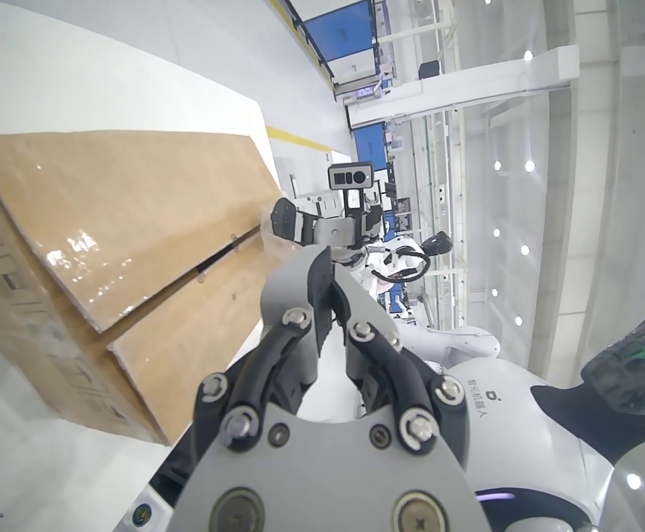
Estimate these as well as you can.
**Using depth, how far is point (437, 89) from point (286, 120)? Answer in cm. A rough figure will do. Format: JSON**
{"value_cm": 384}

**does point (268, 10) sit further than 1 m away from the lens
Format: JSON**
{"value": true}

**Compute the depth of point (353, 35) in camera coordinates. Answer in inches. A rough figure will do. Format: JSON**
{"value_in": 139}

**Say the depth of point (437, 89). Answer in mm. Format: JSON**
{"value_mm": 4665}

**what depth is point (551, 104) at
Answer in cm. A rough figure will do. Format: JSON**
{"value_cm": 385}

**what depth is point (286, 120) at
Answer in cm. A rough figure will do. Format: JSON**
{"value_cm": 264}

